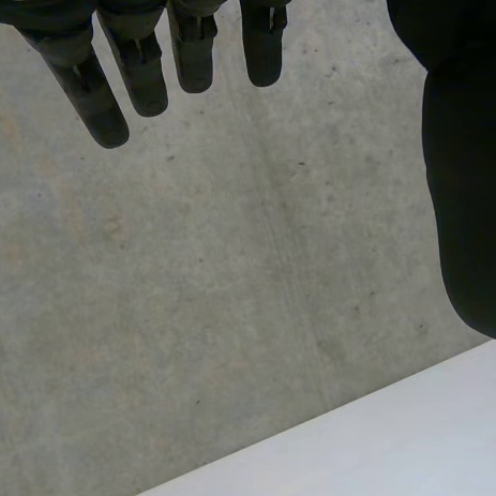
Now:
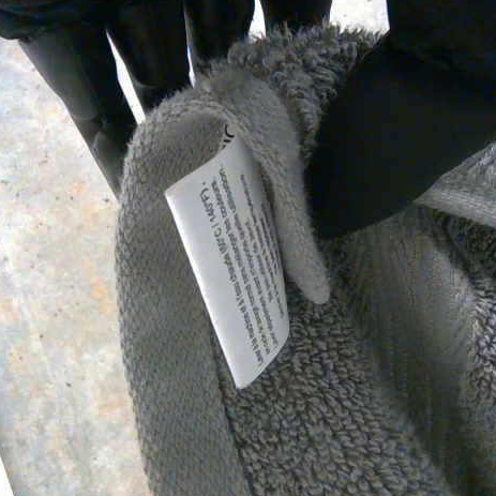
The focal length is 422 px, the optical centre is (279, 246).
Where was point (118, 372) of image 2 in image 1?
[24, 221]
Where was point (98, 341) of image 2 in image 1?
[2, 183]
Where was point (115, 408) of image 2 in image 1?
[16, 259]
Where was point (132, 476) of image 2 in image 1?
[29, 330]
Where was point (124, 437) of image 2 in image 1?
[24, 291]
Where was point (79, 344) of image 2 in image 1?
out of view
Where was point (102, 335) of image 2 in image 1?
[8, 178]
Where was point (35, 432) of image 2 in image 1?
out of view
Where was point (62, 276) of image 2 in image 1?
out of view
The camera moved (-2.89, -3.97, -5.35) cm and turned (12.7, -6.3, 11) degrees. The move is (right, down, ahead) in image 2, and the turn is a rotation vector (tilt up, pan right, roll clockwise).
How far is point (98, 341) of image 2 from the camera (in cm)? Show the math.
Same point in image 1: (2, 183)
Lens distortion: small
Without the rotation = (2, 183) rotated by (-12.7, 6.3, -11) degrees = (65, 324)
Parallax in x = 65 - 98 = -33 px
Pixels from centre = 65 - 279 = -214 px
Depth = (focal length * move right - pixels from centre * move ahead) / parallax = (422 * (-2.89) - (-214) * (-5.35)) / (-33) = (-1219.58 - 1144.9) / (-33) = -2364.48 / (-33) = 71.7 cm
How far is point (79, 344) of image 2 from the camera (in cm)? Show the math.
Same point in image 1: out of view, so can't triangulate
Depth: about 70.0 cm
